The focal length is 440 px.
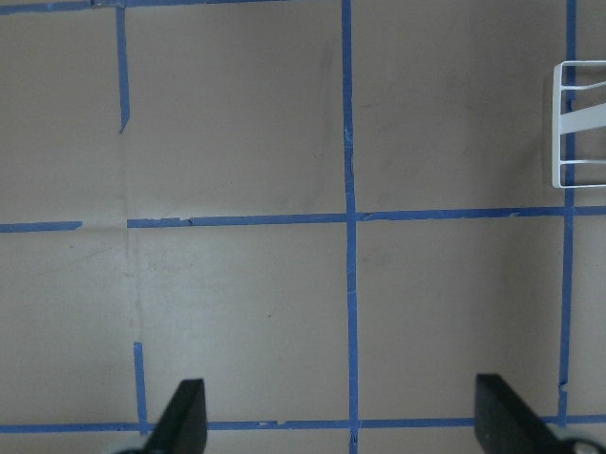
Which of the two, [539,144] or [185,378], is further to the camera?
[185,378]

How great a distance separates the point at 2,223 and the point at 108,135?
160mm

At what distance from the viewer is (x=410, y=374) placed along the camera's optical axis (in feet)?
1.666

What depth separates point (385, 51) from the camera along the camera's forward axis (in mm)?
475

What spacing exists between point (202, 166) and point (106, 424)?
326mm

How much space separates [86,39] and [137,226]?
21.1 centimetres

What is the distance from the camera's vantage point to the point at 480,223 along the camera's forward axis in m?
0.490

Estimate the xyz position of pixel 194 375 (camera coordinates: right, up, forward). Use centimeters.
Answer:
(-12.6, -17.2, 51.5)

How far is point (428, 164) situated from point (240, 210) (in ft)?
0.696

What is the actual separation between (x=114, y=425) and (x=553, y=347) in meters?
0.515

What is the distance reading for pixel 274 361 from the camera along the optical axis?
1.676ft

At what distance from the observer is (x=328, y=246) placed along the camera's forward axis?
497mm

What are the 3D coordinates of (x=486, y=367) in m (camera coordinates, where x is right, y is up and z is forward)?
(0.209, -0.160, 0.505)

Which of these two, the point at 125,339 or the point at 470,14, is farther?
the point at 125,339

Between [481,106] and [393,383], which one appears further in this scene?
[393,383]

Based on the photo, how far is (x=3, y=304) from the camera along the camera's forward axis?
0.513 metres

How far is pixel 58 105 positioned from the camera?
19.29 inches

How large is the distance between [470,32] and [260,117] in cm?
24.2

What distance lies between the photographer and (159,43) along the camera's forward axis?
0.481 meters

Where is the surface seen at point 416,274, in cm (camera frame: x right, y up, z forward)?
(12.7, -5.3, 49.7)

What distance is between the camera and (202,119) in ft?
1.599
